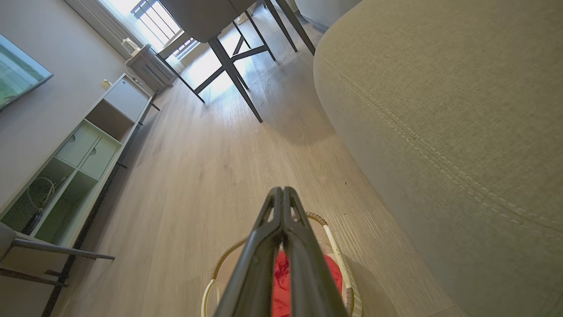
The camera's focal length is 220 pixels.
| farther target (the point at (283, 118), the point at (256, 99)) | the point at (256, 99) |
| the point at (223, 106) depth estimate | 1.56 m |
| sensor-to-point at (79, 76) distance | 2.38 m |
